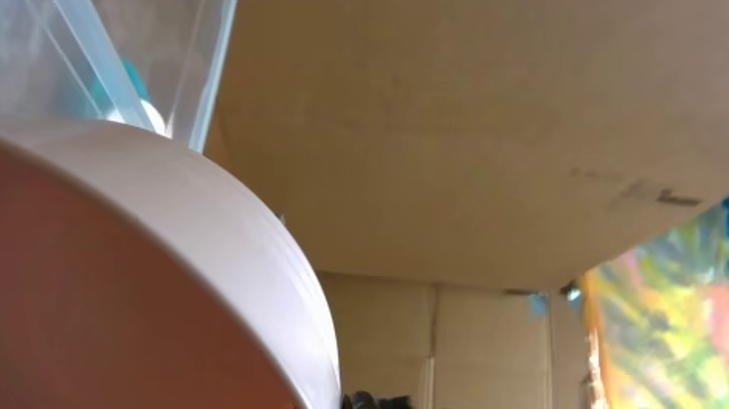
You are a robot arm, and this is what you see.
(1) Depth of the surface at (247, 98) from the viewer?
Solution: 662 millimeters
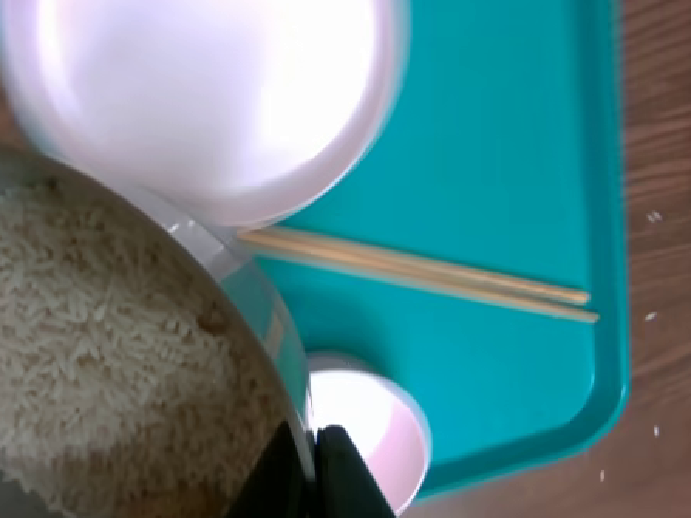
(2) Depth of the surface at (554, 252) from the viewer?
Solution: 321 millimeters
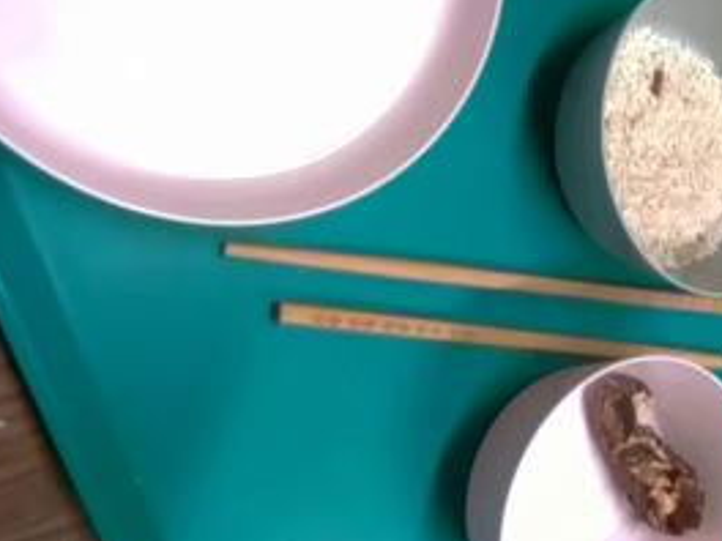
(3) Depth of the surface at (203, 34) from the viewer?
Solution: 289 millimeters
